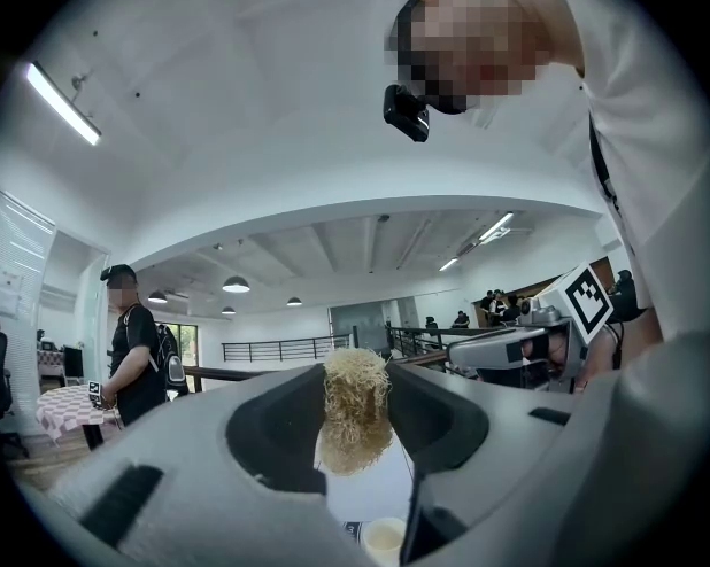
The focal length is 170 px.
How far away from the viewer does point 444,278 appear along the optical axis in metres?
6.722

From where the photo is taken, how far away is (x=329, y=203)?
1.264 m

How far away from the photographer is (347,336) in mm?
6705

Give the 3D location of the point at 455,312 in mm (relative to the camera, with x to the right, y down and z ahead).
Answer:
(4135, 1222, 6519)

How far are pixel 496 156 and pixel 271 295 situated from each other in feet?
24.802

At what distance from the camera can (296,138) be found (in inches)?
57.71

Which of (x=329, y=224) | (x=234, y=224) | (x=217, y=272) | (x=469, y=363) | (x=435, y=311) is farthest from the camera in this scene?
(x=435, y=311)

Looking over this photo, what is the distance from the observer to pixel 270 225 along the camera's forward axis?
4.524 feet

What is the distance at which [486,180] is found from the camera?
1.320m

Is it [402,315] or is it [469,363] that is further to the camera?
[402,315]

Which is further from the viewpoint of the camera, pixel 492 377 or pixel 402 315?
pixel 402 315

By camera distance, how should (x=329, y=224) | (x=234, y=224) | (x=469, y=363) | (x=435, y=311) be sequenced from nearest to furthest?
(x=469, y=363) → (x=234, y=224) → (x=329, y=224) → (x=435, y=311)

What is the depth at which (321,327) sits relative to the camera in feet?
21.725

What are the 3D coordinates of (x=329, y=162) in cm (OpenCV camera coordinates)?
(-23.4, -109.7, 136.3)

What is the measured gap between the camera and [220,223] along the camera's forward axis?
1.277m

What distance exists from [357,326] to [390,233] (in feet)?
12.719

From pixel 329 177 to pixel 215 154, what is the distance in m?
1.777

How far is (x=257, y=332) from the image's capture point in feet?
21.300

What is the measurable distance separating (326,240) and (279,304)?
139.00 inches

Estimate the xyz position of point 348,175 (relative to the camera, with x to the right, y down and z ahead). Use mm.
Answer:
(-53, -922, 1322)

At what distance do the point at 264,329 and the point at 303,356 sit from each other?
1.933 m

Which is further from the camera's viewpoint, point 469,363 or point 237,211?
point 237,211

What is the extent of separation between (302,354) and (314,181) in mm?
6740
